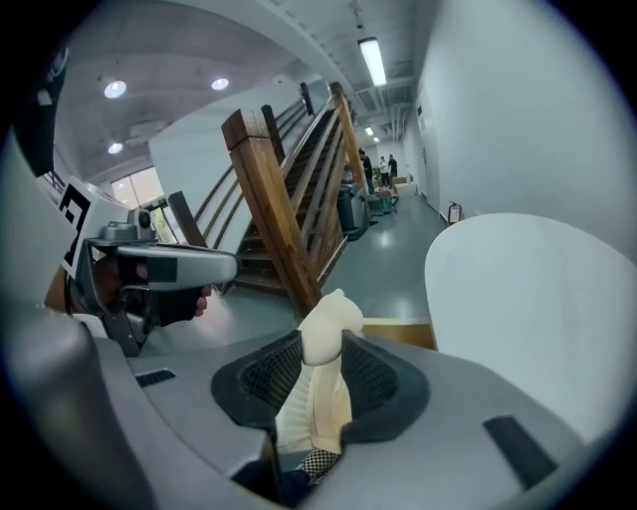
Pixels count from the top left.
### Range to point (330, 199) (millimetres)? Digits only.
1587

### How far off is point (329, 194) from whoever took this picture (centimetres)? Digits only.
156.8

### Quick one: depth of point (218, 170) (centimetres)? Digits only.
166.1

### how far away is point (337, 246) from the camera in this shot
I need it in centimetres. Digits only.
179.1

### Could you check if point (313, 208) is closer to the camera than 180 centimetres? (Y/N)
Y

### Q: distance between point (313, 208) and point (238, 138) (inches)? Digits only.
27.2

